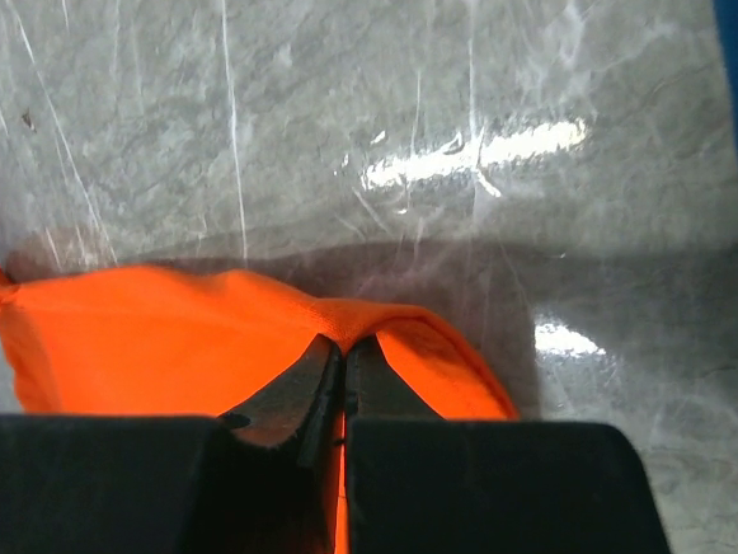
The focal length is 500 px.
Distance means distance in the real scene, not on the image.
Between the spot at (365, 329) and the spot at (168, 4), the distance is 0.187m.
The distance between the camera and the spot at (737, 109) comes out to 0.107m.
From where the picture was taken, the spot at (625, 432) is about 0.146m away.
